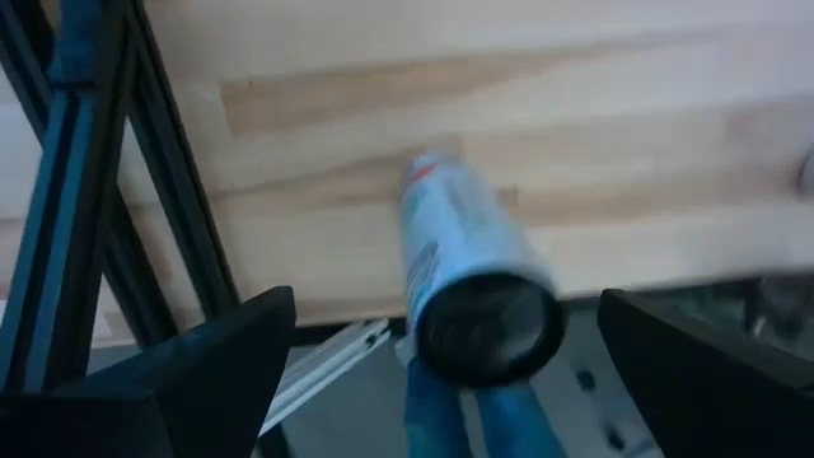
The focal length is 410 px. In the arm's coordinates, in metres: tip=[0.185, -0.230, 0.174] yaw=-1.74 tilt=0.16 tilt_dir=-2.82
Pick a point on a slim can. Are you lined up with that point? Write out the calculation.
Slim can: at (471, 280)
Going straight down, the gripper lands at: (404, 129)
Error right in the picture ≈ 0.014 m
Error up in the picture ≈ -0.017 m
Picture right, in the arm's axes = (cos(yaw), sin(yaw)) = (cos(-1.74), sin(-1.74)) = (-0.168, -0.986)
Picture up, in the arm's axes = (-sin(yaw), cos(yaw)) = (0.986, -0.168)
Move = error right × picture right + error up × picture up = 0.014 × (-0.168, -0.986) + (-0.017) × (0.986, -0.168) = (-0.019, -0.011) m
New position = tip + move = (0.185, -0.230) + (-0.019, -0.011) = (0.166, -0.241) m
Length of the move = √((-0.019)² + (-0.011)²) = 0.022 m
Lined up (within 0.02 m)? 0.022 ≥ 0.02, so no
